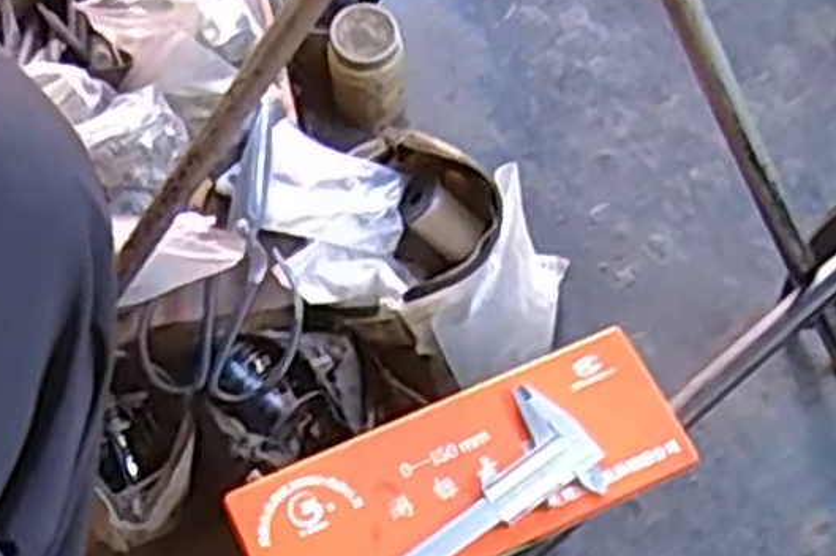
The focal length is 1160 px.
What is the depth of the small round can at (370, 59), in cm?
81.6
